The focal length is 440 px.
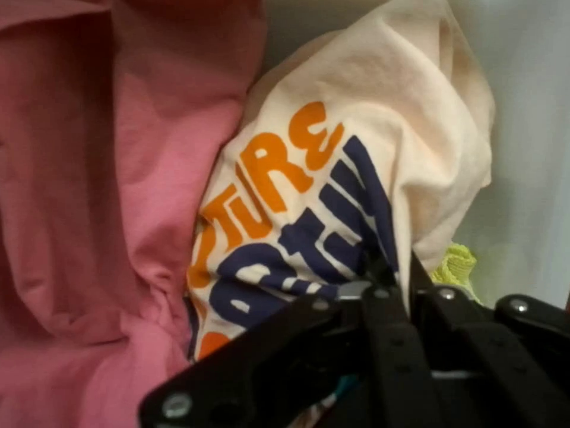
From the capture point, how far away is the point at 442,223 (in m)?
0.156

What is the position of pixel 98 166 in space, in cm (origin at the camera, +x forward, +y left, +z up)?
(21.7, 9.0, 2.3)

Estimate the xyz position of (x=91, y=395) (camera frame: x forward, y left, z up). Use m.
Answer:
(0.187, 0.081, -0.076)

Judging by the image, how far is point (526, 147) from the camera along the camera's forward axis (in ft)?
0.564

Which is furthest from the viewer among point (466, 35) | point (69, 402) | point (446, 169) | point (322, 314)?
point (466, 35)

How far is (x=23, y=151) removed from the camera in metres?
0.188

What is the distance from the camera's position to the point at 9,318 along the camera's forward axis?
200 millimetres

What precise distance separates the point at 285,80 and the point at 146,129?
72mm

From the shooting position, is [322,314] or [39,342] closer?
[322,314]

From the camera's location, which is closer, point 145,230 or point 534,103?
point 534,103

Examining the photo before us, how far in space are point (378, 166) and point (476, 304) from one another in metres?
0.056

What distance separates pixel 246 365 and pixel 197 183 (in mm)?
125

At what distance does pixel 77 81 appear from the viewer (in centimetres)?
20.4

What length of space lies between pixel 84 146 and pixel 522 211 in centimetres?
19.9

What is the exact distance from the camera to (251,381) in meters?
0.093

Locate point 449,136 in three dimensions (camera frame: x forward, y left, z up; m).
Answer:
(0.149, -0.057, 0.027)

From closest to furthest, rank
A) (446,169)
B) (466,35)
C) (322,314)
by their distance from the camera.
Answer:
(322,314), (446,169), (466,35)

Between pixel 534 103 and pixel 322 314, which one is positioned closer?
pixel 322 314

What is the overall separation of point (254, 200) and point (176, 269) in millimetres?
61

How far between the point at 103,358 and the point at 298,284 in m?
0.102

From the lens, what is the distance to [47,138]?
0.649ft

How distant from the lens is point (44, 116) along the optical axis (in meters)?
0.196

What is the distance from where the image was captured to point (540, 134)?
0.163 metres
